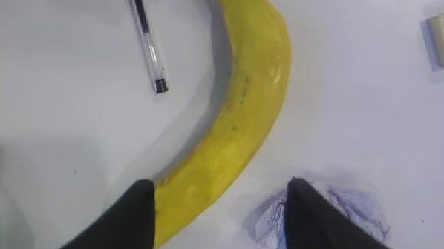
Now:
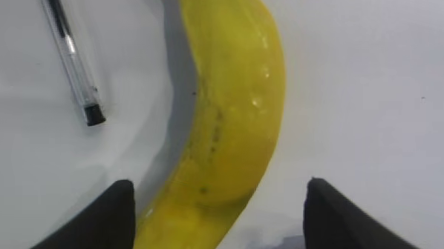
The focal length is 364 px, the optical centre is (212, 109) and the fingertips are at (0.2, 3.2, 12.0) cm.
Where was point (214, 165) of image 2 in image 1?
[242, 112]
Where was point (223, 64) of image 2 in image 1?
[251, 48]
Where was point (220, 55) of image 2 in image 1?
[249, 42]
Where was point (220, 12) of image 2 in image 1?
[250, 15]
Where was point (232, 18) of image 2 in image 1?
[258, 19]
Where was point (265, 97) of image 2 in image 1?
[277, 70]
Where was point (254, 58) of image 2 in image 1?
[271, 45]
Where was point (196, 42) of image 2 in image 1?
[233, 35]
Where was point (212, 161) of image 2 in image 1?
[241, 110]
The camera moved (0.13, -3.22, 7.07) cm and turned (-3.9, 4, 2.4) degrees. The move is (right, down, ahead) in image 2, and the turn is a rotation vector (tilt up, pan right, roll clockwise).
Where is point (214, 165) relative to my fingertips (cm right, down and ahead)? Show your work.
Match in image 1: (242, 112)
Lens distortion: small
Without the rotation = (242, 112) rotated by (3.9, -4, -2.4) degrees = (216, 86)
Disparity in y = 86 − 165 = -79 px
Pixels from centre = 86 − 109 = -23 px
Depth = (focal length × move down − pixels from centre × move ahead) ÷ disparity = (364 × (-3.22) − (-23) × 7.07) ÷ (-79) = (-1172.08 − (-162.61)) ÷ (-79) = -1009.47 ÷ (-79) = 12.8 cm
Right of the camera = (x − centre x) × depth ÷ focal length = (214 − 212) × 12.8 ÷ 364 = 0.1 cm
Down from the camera = (y − centre y) × depth ÷ focal length = (165 − 109) × 12.8 ÷ 364 = 2.0 cm
Offset = (right, down, depth) − fingertips = (0.1, 2.0, 12.8) − (0.2, 3.2, 12.0) = (-0.1, -1.2, 0.8) cm
Would the fingertips close on that exact spot? maybe
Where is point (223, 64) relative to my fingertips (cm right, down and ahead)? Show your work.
Match in image 1: (251, 48)
Lens distortion: small
Without the rotation = (251, 48) rotated by (3.9, -4, -2.4) degrees = (223, 21)
Disparity in y = 21 − 64 = -43 px
Pixels from centre = 21 − 109 = -88 px
Depth = (focal length × move down − pixels from centre × move ahead) ÷ disparity = (364 × (-3.22) − (-88) × 7.07) ÷ (-43) = (-1172.08 − (-622.16)) ÷ (-43) = -549.92 ÷ (-43) = 12.8 cm
Right of the camera = (x − centre x) × depth ÷ focal length = (223 − 212) × 12.8 ÷ 364 = 0.4 cm
Down from the camera = (y − centre y) × depth ÷ focal length = (64 − 109) × 12.8 ÷ 364 = -1.6 cm
Offset = (right, down, depth) − fingertips = (0.4, -1.6, 12.8) − (0.2, 3.2, 12.0) = (0.2, -4.8, 0.8) cm
Would the fingertips close on that exact spot? no
